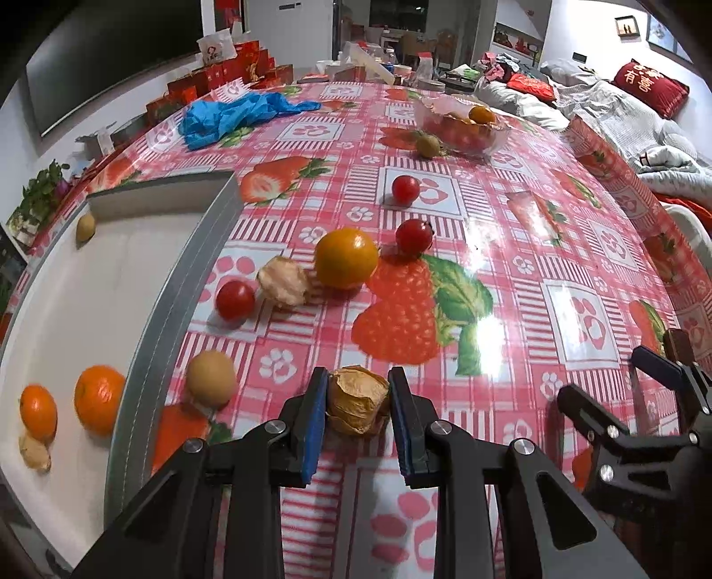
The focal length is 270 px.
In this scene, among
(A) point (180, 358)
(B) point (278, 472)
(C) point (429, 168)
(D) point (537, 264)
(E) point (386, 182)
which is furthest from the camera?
(C) point (429, 168)

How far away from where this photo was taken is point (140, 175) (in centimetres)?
24.2

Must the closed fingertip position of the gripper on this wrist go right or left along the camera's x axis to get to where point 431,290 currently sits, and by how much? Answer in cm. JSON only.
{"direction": "right", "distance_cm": 4.4}

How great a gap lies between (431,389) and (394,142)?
275mm

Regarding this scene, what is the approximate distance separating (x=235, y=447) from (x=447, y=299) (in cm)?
13.5

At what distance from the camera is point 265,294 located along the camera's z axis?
135 mm

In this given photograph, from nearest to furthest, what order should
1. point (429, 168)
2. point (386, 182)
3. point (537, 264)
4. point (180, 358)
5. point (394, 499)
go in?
point (394, 499)
point (180, 358)
point (537, 264)
point (386, 182)
point (429, 168)

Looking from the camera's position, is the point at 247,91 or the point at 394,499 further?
the point at 247,91

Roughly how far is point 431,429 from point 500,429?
0.068m

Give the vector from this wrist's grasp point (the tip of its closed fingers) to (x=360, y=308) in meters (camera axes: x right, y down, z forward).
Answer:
(0.001, -0.033, 0.022)

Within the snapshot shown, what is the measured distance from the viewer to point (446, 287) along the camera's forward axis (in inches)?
6.41

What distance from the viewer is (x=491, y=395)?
126mm

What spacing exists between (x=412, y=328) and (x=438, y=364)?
2.4 cm

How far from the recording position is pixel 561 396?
118 millimetres

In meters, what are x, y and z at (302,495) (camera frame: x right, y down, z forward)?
(-0.025, 0.084, 0.098)

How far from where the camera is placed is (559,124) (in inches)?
37.57

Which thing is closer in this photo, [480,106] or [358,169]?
[358,169]

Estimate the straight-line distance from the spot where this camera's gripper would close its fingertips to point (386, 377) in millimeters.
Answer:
14

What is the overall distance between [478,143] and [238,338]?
12.06 inches

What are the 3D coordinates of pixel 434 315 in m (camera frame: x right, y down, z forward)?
(0.043, 0.006, 0.152)

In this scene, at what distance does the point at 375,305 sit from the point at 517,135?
468 mm

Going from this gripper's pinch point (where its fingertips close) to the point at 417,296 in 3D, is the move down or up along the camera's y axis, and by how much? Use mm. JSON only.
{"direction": "up", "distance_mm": 40}

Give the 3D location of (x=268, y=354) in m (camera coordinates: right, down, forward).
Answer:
(-0.046, 0.026, 0.135)

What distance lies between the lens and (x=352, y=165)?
0.240m

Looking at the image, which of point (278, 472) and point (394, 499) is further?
point (394, 499)

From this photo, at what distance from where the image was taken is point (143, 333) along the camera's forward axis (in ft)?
0.318

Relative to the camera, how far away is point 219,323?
0.143m
